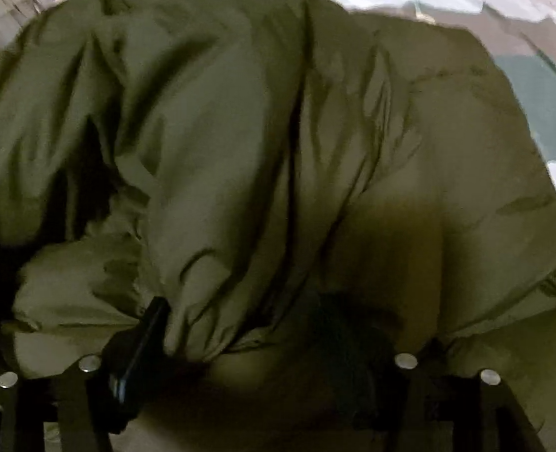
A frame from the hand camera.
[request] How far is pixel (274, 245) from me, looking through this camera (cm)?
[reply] Roughly 9.8 centimeters from the viewpoint.
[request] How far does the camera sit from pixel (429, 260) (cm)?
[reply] Approximately 11.1 centimeters.
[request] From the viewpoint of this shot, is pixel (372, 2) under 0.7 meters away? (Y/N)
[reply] Y
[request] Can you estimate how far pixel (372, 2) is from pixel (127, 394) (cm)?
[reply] ~45.1 centimeters
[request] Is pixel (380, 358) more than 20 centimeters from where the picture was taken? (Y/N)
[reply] N
